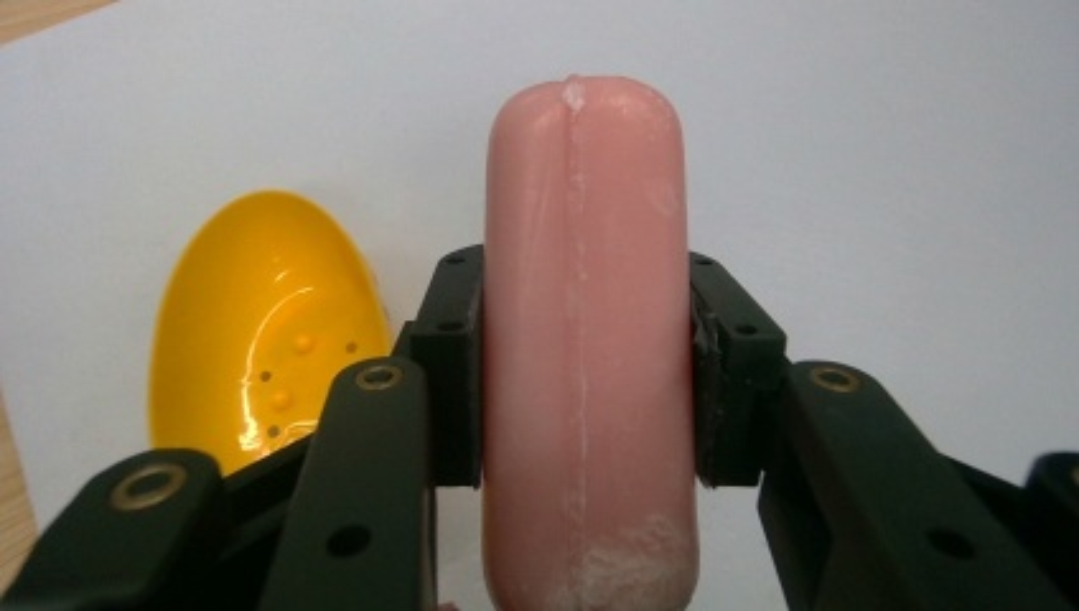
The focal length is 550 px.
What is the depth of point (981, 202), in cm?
25.4
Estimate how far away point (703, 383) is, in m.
0.08
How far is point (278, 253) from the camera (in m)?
0.20
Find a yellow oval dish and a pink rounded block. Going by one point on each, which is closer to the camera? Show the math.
Yellow oval dish: at (271, 316), depth ≈ 20.0 cm
Pink rounded block: at (589, 512), depth ≈ 7.5 cm
Compare the depths: 7.5 < 20.0
Closer to the camera: pink rounded block
